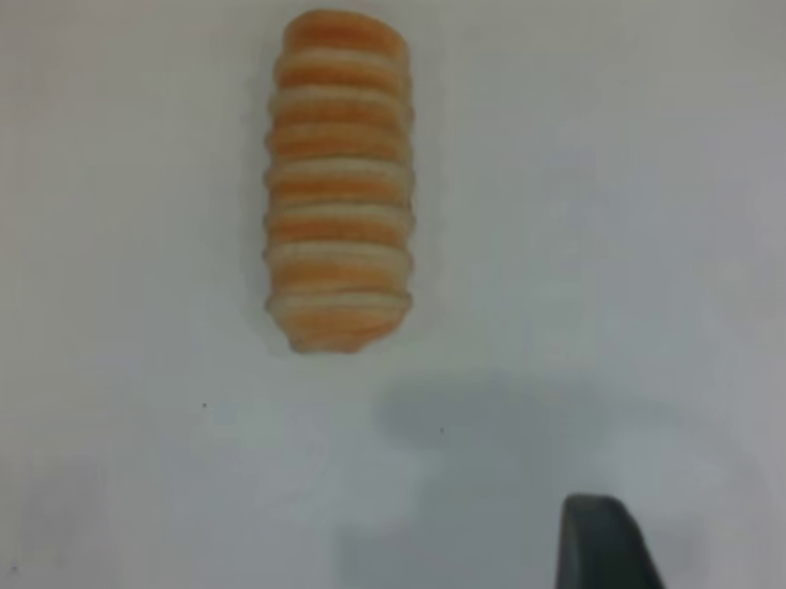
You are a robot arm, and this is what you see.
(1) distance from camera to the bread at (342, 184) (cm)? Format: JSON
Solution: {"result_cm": 36.7}
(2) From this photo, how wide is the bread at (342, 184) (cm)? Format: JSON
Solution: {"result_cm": 6.3}
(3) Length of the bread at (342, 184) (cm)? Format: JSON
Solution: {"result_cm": 14.6}
